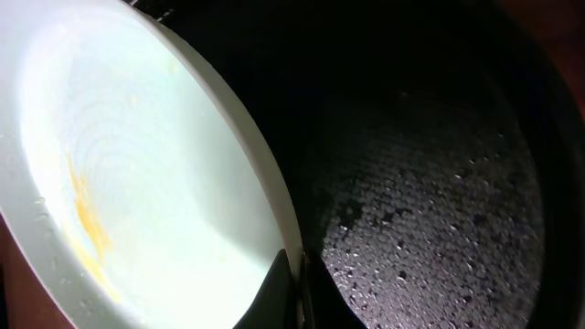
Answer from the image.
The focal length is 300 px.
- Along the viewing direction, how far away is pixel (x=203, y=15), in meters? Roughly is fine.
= 0.21
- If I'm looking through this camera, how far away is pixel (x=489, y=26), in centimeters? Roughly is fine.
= 16
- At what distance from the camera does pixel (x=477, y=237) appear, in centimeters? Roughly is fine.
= 16
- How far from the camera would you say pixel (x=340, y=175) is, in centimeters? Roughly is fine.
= 19
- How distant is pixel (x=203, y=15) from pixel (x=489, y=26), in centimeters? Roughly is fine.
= 18
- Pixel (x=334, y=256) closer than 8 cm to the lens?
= no
